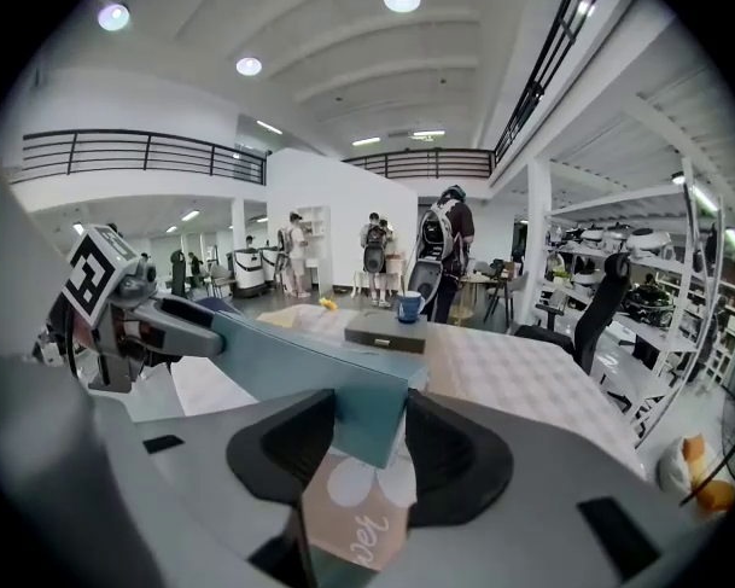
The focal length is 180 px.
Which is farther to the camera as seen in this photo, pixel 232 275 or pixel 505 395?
pixel 232 275

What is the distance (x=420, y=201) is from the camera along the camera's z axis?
4678mm

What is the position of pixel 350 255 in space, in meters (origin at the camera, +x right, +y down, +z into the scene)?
(-0.362, -0.828, 3.856)

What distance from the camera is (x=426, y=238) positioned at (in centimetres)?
160.8

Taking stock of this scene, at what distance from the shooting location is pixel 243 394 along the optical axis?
31.8cm

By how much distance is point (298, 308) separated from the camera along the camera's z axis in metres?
0.837

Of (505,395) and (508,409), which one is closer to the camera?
(508,409)

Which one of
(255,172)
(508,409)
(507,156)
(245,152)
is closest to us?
(508,409)

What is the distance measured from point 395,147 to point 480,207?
451.0 centimetres

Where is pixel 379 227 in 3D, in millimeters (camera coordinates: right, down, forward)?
(187, -1047, 2785)

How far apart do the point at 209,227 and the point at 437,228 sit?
31.217 ft

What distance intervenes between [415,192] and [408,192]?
0.135 m

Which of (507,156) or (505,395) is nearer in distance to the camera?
(505,395)

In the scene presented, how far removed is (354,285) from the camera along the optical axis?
12.050ft

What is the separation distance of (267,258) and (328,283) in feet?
5.542

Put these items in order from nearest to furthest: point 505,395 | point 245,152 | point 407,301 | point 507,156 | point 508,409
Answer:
1. point 508,409
2. point 505,395
3. point 407,301
4. point 507,156
5. point 245,152

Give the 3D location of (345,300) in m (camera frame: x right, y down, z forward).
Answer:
(-0.404, 0.112, 3.364)

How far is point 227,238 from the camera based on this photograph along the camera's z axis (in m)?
7.378

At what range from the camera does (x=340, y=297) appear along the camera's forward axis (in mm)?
3514

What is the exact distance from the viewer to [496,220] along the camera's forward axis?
4555mm

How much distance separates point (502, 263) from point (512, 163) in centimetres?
288.1

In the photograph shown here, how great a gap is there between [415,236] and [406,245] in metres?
0.259

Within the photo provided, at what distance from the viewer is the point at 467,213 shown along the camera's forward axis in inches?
53.57
